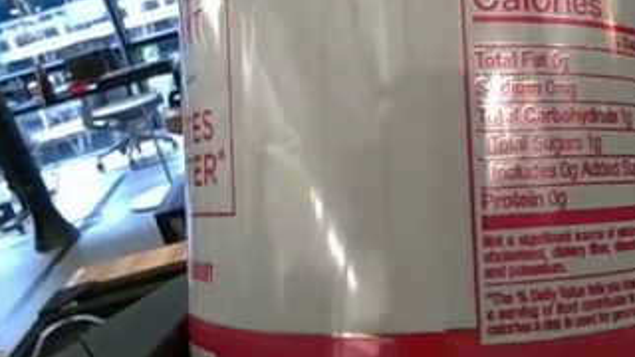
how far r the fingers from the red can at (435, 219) ~45 mm
